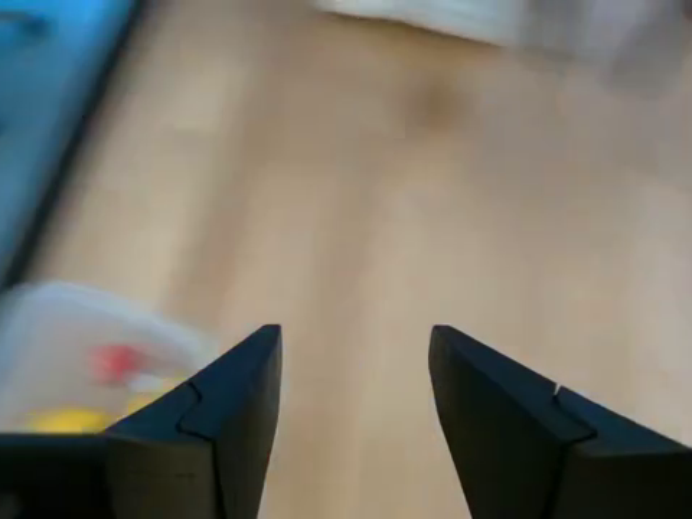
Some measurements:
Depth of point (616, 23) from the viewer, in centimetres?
45.2 cm
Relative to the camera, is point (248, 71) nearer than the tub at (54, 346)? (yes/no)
No
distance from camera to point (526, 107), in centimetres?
41.4 cm
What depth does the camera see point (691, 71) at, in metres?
0.438 m
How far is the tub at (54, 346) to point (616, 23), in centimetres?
55.7 cm
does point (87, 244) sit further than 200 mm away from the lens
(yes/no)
Yes
